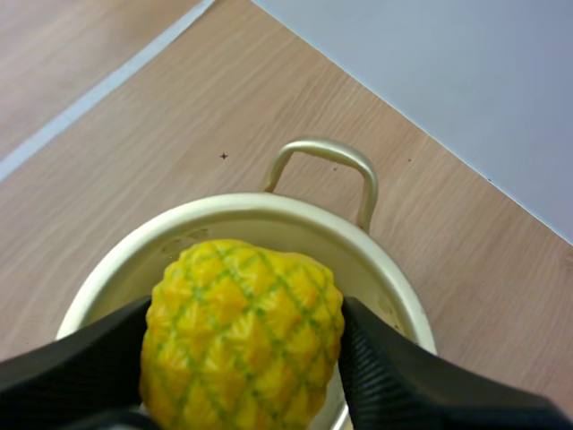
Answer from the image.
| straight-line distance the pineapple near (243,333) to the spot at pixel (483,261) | 211 millimeters |
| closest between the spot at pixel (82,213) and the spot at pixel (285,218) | the spot at pixel (285,218) |
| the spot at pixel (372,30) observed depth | 286 millimeters |
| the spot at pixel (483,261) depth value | 238 millimeters |
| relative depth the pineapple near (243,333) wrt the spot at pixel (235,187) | -159 millimeters |
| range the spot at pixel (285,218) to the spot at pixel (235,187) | 86 millimeters |
